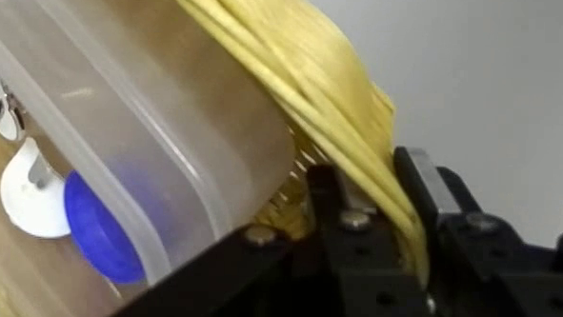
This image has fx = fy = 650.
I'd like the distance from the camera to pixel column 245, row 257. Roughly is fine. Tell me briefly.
12 centimetres or so.
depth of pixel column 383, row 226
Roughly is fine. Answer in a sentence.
I'd say 14 centimetres.
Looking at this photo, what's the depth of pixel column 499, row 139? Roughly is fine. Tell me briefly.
41 centimetres from the camera.
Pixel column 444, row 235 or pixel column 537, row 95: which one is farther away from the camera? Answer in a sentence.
Pixel column 537, row 95 is more distant.
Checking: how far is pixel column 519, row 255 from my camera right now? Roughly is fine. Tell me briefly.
13 centimetres or so.
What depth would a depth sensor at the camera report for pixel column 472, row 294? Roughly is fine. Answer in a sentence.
That's 12 centimetres.
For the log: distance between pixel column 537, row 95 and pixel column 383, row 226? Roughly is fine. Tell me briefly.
~29 centimetres
